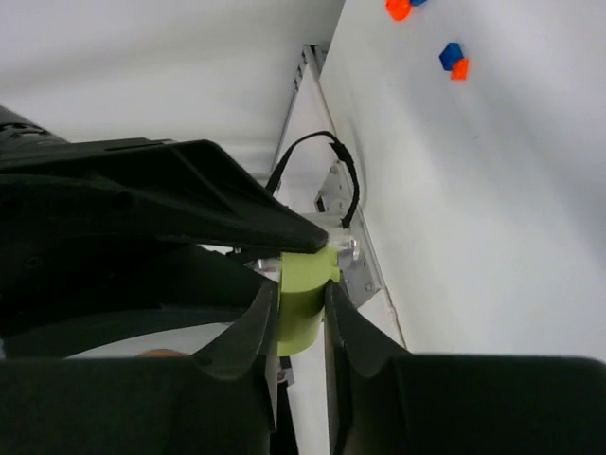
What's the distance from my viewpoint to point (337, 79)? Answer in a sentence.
The estimated depth of point (337, 79) from the camera is 534 mm.
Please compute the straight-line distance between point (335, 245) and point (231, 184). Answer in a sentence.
Point (231, 184) lies at a distance from point (335, 245) of about 323 mm.
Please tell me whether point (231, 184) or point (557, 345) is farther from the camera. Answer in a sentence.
Out of point (231, 184) and point (557, 345), the one further from the camera is point (557, 345).
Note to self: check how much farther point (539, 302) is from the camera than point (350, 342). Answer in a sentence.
The additional distance from the camera to point (539, 302), beyond point (350, 342), is 170 mm.
